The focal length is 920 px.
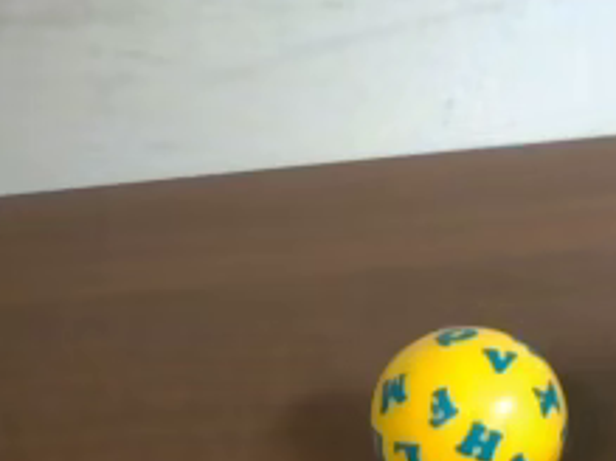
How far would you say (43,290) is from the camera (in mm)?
507

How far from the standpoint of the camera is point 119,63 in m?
0.607

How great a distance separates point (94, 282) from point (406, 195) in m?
0.207

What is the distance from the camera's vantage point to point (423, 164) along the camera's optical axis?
638 millimetres

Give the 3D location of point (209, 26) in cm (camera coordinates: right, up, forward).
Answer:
(-6.7, 13.3, 60.5)

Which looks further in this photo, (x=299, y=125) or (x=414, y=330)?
(x=299, y=125)

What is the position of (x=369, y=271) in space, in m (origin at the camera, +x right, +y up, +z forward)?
(0.032, -0.023, 0.510)

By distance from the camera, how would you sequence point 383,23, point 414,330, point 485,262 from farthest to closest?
point 383,23, point 485,262, point 414,330

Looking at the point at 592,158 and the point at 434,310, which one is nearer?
the point at 434,310

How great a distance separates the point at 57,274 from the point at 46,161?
0.130 metres

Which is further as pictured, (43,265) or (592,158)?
(592,158)

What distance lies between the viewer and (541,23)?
2.071 feet

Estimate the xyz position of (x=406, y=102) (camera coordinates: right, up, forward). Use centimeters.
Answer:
(6.3, 8.5, 64.2)

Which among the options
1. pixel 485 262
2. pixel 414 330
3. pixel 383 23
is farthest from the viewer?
pixel 383 23

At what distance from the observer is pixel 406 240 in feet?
1.780

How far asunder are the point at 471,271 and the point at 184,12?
0.251m

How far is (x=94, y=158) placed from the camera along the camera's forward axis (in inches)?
24.85

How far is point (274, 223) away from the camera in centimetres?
57.0

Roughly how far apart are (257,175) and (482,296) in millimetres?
211

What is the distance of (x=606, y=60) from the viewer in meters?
0.646

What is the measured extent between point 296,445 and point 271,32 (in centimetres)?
31.8

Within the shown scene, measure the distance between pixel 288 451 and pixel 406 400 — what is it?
7.2 cm

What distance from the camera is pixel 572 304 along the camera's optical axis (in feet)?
1.551
